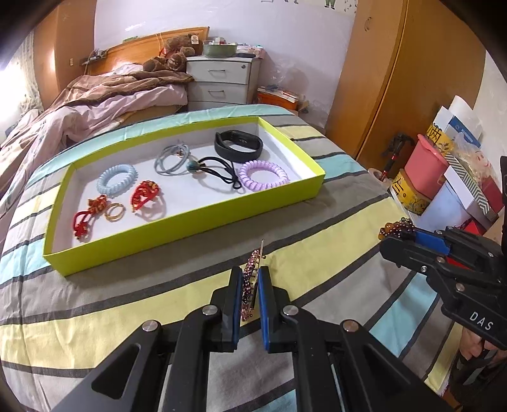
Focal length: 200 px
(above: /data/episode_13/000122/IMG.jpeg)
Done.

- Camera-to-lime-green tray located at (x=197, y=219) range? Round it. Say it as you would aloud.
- fourteen centimetres
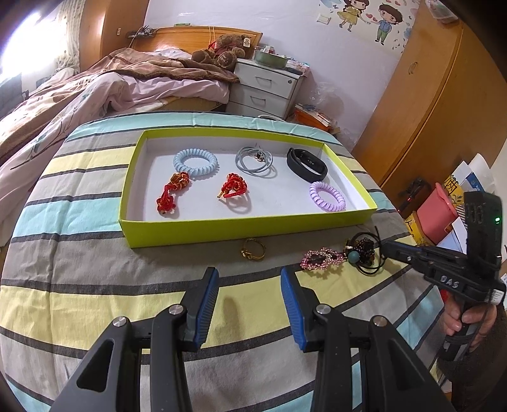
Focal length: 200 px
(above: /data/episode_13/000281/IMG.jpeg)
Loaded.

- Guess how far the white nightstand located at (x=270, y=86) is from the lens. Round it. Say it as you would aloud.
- ninety-six centimetres
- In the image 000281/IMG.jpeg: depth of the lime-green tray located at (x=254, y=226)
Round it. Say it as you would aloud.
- sixteen centimetres
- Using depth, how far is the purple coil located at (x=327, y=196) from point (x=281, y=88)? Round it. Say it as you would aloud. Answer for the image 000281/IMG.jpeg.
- one hundred three centimetres
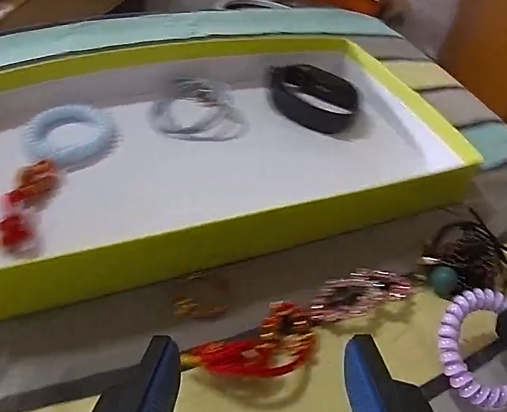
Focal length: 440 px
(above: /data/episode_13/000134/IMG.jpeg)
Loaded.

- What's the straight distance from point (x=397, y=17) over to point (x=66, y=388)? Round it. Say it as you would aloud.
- one hundred sixty-three centimetres
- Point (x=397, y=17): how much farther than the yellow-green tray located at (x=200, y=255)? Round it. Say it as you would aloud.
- one hundred twenty-eight centimetres
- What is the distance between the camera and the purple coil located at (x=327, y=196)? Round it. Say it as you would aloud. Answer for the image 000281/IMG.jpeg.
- twenty-five centimetres
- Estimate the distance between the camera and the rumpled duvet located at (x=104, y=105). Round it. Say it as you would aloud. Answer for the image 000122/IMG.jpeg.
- fifty-five centimetres
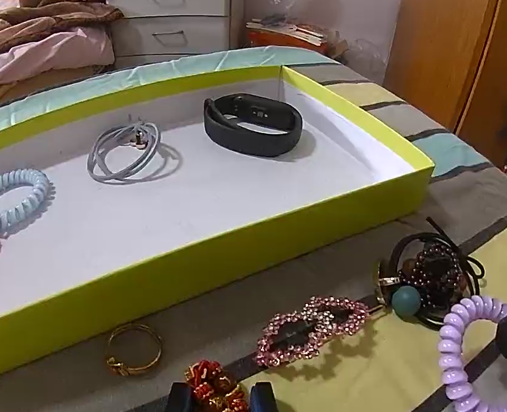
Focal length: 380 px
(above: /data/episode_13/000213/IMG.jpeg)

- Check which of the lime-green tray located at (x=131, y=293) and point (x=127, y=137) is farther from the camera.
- point (x=127, y=137)
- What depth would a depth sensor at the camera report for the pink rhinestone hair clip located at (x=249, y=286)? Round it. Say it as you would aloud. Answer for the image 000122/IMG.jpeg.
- twelve centimetres
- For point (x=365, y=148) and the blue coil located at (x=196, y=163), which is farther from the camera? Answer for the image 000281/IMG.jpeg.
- point (x=365, y=148)
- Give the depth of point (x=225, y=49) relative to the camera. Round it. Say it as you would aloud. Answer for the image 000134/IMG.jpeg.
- twenty-nine centimetres
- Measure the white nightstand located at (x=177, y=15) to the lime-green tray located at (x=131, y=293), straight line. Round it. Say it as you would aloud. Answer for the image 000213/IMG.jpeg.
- one hundred fifteen centimetres
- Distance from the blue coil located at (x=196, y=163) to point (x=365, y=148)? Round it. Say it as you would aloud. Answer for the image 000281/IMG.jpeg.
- one hundred thirty-five centimetres
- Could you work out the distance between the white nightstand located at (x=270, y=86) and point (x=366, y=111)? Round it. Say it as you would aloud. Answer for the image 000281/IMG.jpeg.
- eighty-six centimetres
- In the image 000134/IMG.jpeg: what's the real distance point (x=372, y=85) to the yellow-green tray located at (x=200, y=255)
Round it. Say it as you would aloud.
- twenty centimetres
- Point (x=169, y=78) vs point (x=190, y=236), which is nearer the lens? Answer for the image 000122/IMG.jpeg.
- point (x=190, y=236)
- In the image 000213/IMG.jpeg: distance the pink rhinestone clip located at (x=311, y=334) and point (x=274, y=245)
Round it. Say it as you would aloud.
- four centimetres
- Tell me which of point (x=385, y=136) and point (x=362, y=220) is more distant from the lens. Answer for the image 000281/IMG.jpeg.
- point (x=385, y=136)
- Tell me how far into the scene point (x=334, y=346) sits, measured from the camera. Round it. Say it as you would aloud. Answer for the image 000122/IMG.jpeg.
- six centimetres
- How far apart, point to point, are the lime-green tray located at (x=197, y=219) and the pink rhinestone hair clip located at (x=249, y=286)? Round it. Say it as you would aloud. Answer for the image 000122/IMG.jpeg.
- six centimetres
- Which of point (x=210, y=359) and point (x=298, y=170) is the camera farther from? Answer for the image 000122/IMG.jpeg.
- point (x=298, y=170)
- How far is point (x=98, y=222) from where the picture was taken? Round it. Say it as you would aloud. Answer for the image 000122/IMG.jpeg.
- fifteen centimetres
